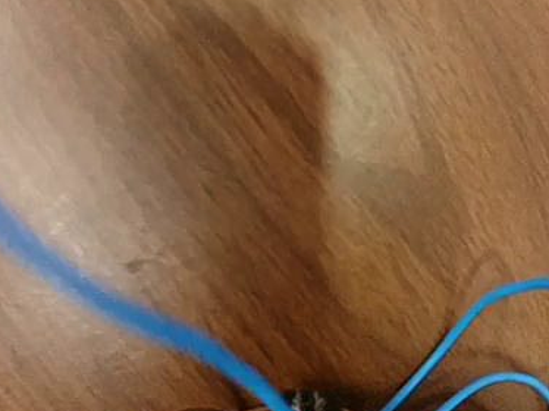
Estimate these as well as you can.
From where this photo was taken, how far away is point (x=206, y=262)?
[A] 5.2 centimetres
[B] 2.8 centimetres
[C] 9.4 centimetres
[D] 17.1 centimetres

[C]

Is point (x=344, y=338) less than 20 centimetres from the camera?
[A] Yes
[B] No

[A]

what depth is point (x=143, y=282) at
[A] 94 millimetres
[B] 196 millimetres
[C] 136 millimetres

[A]

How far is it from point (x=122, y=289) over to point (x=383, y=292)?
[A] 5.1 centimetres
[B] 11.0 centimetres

[A]

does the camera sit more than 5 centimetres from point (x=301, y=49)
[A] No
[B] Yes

[B]

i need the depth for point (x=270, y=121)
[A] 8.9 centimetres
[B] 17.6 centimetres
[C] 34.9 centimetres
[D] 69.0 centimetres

[A]

